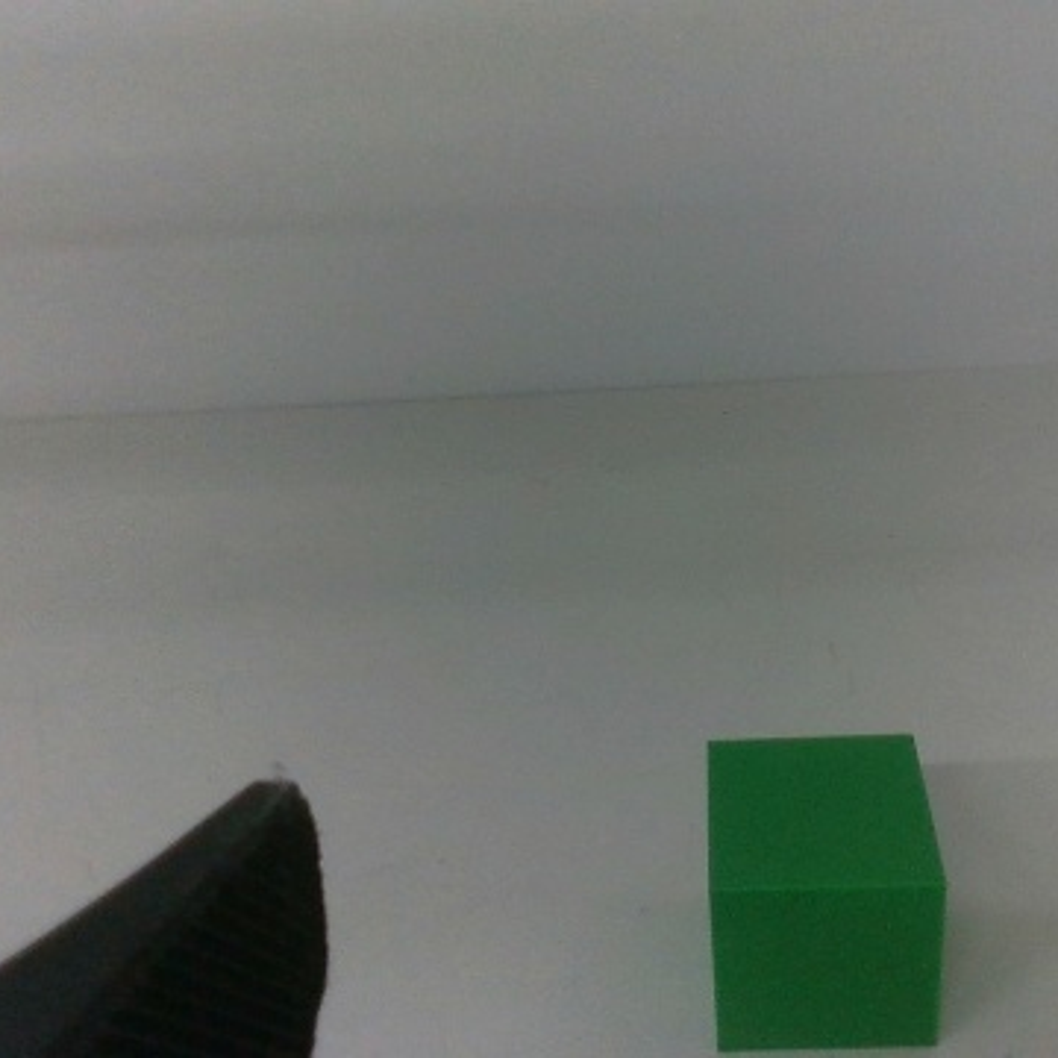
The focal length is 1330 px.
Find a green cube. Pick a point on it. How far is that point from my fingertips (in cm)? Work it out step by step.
Where the fingertips would meet: pixel (727, 880), depth ≈ 11.9 cm
Green cube: pixel (824, 847), depth ≈ 29.6 cm
Ahead = object depth - fingertip depth = 29.6 - 11.9 = 17.7 cm
Right of the fingertips ≈ 3.1 cm
Down from the fingertips ≈ 4.0 cm
Distance = √(ahead² + right² + down²) = √(17.7² + 3.1² + 4.0²) = 18.4 cm
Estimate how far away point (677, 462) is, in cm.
58.1
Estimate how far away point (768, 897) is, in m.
0.286
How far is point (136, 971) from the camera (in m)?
0.084
